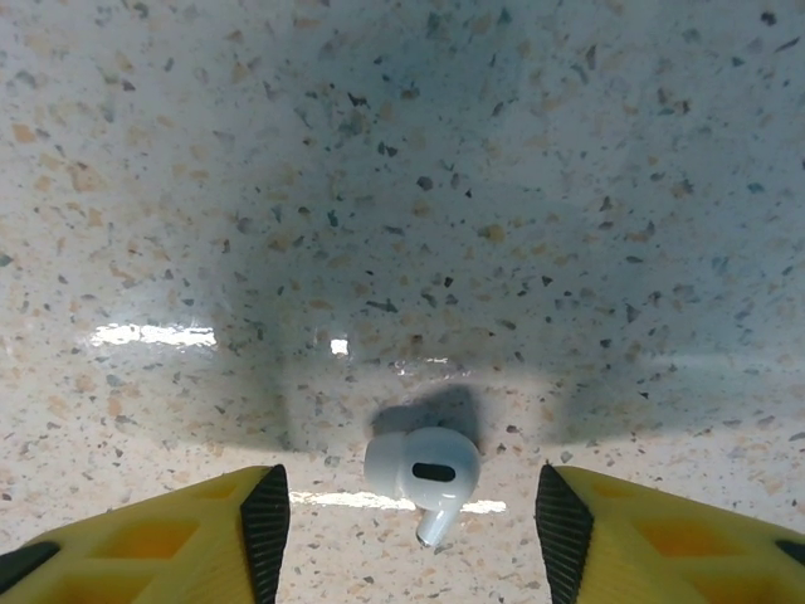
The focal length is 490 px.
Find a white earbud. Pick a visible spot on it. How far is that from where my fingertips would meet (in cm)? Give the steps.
Where the fingertips would meet: pixel (411, 490), depth ~ 9.3 cm
White earbud: pixel (421, 469), depth ~ 9.0 cm
Forward = object depth - fingertip depth = 9.0 - 9.3 = -0.3 cm
Right of the fingertips ~ 0.2 cm
Down from the fingertips ~ -0.5 cm
Total distance = sqrt(forward**2 + right**2 + down**2) = sqrt((-0.3)**2 + 0.2**2 + (-0.5)**2) = 0.6 cm
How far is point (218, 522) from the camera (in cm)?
6.7
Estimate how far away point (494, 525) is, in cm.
11.2
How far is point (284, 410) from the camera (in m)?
0.097
